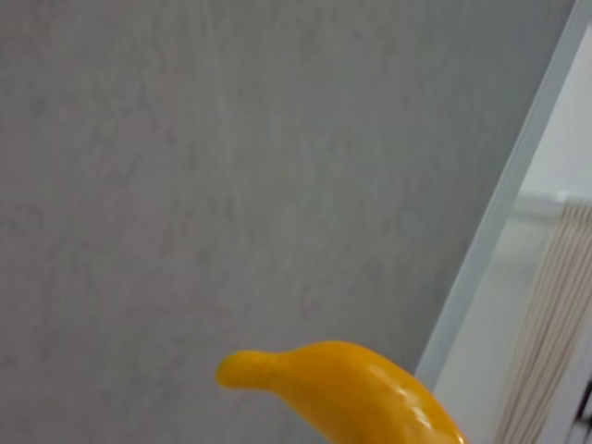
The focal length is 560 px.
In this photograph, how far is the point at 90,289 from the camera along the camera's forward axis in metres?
0.523

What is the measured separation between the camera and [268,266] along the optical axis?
70.1 cm

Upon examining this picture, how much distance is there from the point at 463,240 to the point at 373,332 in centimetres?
22.9

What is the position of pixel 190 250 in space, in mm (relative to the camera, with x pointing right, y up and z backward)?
(-108, -28, -612)

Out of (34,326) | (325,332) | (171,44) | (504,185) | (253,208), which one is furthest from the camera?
(504,185)

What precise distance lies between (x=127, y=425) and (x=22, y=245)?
0.702 feet

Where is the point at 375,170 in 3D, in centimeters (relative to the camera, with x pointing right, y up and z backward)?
(12.0, 7.6, -79.3)

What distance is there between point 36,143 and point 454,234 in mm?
668

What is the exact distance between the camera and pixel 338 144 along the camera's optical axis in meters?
0.741

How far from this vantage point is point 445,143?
2.859ft

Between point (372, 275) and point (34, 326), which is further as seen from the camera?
point (372, 275)

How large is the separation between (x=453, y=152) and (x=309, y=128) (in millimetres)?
295

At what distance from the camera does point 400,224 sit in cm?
84.9

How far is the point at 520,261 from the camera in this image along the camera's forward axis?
1.576 meters

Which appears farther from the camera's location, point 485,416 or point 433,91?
point 485,416

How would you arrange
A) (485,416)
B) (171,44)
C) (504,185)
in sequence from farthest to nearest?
1. (485,416)
2. (504,185)
3. (171,44)

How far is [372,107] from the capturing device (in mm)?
766

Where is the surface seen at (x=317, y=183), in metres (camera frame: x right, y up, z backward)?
(0.036, 0.053, -0.732)

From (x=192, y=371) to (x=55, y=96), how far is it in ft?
1.040

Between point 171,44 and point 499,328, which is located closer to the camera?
point 171,44

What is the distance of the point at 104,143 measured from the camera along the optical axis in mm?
527

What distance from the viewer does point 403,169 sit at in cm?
82.8

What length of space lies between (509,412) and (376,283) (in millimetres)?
824
